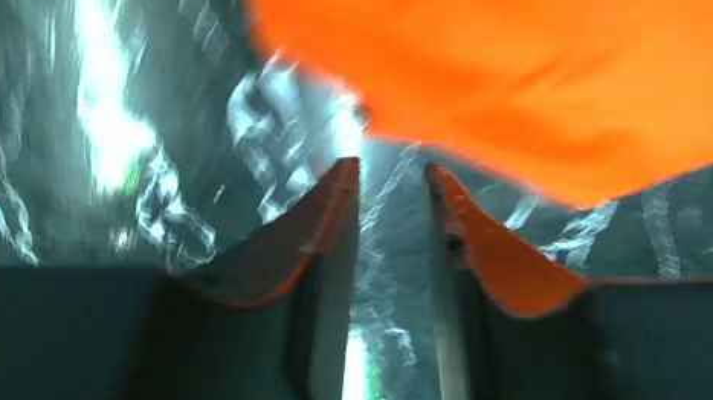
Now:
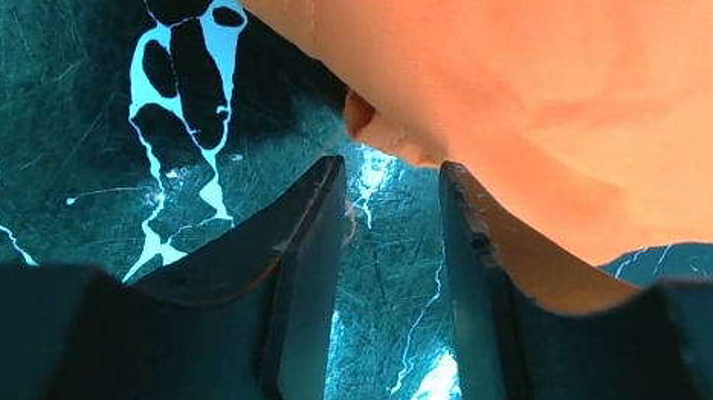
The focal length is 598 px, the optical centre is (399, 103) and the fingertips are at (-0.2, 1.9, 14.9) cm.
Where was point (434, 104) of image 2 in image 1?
[423, 101]
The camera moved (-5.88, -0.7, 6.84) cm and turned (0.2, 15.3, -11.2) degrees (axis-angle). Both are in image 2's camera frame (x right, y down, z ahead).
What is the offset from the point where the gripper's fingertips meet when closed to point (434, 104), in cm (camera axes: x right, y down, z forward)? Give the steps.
In image 1: (423, 101)
Lens distortion: small
With the camera's turn undone = (423, 101) rotated by (-0.2, -15.3, 11.2) degrees = (262, 92)
Shift in x = 262 - 434 = -172 px
Pixels from centre = 262 - 399 = -137 px
Depth = (focal length · move right - pixels from centre · move ahead) / shift = (598 · (-5.88) - (-137) · 6.84) / (-172) = (-3516.24 - (-937.08)) / (-172) = -2579.16 / (-172) = 15.0 cm
Right of the camera = (x - centre x) · depth / focal length = (434 - 399) · 15.0 / 598 = 0.9 cm
Down from the camera = (y - centre y) · depth / focal length = (104 - 103) · 15.0 / 598 = 0.0 cm
From the fingertips = (right, down, depth) - fingertips = (0.9, 0.0, 15.0) - (-0.2, 1.9, 14.9) = (1.1, -1.9, 0.1) cm
If I closed now, would that point be between the fingertips? no
